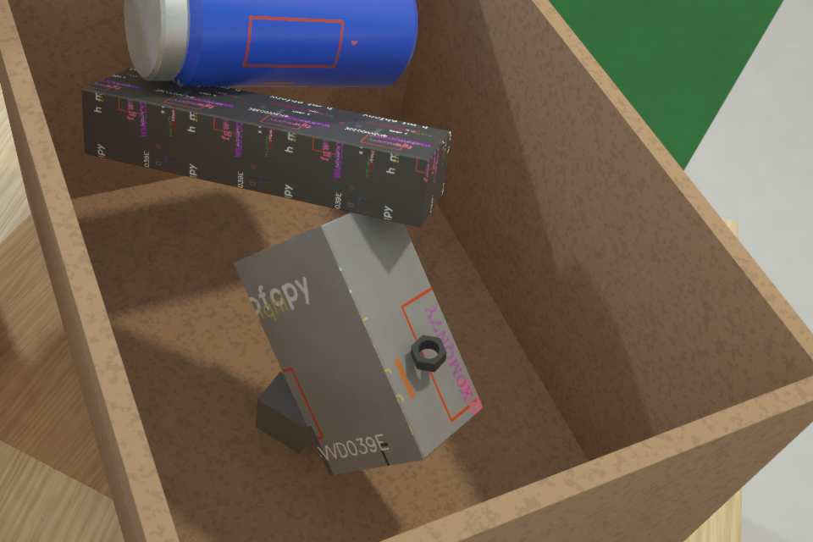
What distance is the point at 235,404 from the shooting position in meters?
0.591

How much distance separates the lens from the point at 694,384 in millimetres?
490

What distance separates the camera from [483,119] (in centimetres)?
62.7

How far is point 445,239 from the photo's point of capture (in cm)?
70.5

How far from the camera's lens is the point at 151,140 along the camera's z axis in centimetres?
48.7

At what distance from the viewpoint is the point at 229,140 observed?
47.5 cm

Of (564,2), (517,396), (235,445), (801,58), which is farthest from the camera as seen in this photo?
(801,58)

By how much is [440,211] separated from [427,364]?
0.272 metres

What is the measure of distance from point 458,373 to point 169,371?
0.205m

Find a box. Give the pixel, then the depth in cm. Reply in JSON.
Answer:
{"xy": [268, 145], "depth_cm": 47.0}

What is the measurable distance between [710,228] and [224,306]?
1.092 feet

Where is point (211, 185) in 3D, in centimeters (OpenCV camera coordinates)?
(-14.8, -6.4, 69.8)

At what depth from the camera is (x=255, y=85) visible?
516 mm

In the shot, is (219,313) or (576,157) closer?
(576,157)

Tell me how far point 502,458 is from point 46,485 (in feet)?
0.920

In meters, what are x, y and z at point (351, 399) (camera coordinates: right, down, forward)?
(-0.029, 0.067, 0.482)

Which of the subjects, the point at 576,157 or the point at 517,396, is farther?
the point at 517,396

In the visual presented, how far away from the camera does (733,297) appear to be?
446mm

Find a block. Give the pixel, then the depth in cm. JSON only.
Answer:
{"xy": [282, 415], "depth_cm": 55.2}
